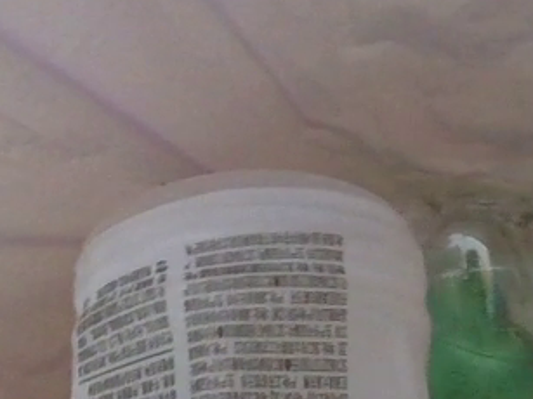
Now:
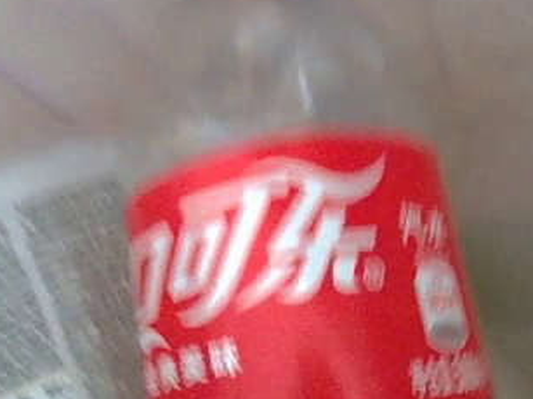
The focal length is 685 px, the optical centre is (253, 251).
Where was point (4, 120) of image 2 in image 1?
out of view
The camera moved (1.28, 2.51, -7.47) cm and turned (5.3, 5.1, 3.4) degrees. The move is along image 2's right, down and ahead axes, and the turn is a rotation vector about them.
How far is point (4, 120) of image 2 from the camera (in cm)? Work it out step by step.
In image 1: out of view, so can't triangulate
Depth by eye ≈ 18.9 cm
